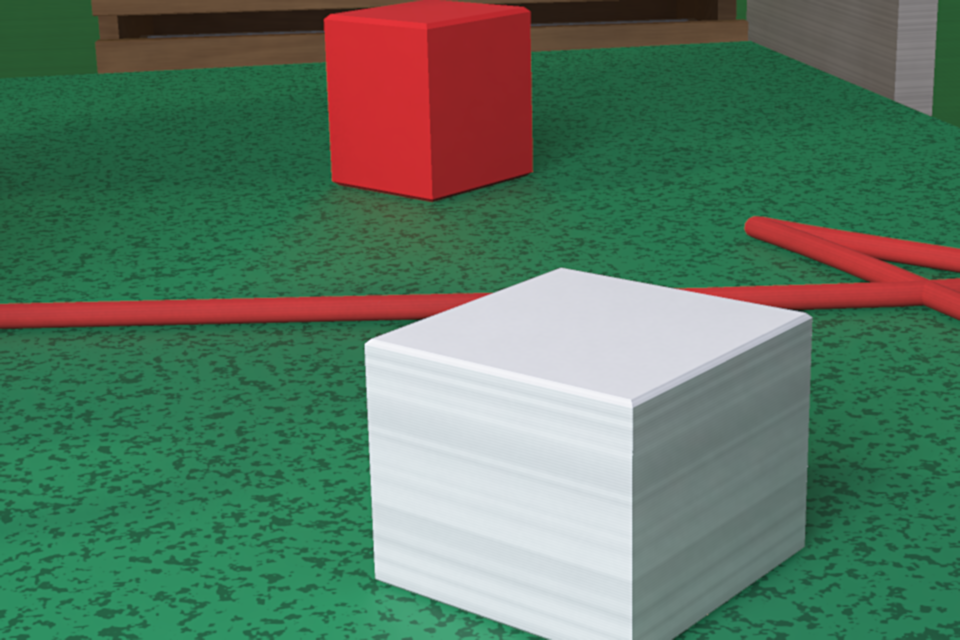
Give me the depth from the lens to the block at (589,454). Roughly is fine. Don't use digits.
Twenty-one centimetres.

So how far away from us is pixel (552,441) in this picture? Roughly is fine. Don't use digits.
Twenty-one centimetres.

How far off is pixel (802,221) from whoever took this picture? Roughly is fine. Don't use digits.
Forty-two centimetres.

